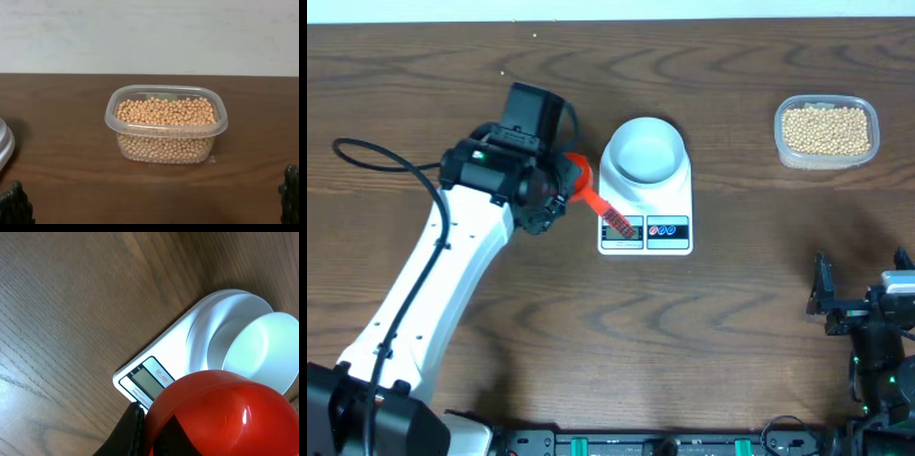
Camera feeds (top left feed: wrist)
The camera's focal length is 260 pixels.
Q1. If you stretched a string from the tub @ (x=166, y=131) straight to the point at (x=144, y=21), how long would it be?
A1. Best guess: 33.6 cm.

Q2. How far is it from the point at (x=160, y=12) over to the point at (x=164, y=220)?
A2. Around 42.6 cm, point to point.

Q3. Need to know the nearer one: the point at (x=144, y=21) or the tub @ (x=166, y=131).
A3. The tub @ (x=166, y=131) is closest.

